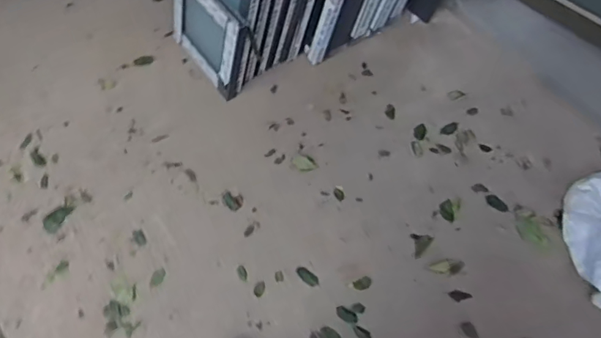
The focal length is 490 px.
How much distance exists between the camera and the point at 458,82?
1858 mm

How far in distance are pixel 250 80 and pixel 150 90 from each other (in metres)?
0.38

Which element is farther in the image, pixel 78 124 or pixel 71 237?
pixel 78 124

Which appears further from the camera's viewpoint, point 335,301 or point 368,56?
point 368,56

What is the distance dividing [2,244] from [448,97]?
62.64 inches

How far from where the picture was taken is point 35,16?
1738 millimetres

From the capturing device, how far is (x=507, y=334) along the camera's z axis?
5.001 feet

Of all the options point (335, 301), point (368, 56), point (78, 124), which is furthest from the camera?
point (368, 56)

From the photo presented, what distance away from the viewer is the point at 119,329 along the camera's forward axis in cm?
142.5

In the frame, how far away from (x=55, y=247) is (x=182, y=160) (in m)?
0.49

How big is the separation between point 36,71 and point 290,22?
962 millimetres

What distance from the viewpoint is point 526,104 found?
5.953ft

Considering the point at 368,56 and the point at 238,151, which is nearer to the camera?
the point at 238,151

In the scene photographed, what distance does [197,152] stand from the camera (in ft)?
5.42

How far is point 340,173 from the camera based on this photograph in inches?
65.58

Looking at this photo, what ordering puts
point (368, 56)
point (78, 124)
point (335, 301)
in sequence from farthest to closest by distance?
point (368, 56), point (78, 124), point (335, 301)

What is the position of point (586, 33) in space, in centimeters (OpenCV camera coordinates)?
(101.0, -49.7, 190.3)

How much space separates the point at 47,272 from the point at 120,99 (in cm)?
64.9

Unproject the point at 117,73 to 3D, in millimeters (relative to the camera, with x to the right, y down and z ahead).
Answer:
(-695, -363, 1749)

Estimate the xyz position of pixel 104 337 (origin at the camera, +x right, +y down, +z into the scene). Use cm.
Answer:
(-57.8, 49.3, 141.3)

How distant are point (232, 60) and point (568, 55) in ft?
4.32

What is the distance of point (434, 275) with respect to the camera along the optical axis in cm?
157.4

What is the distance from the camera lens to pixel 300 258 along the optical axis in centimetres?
153.6
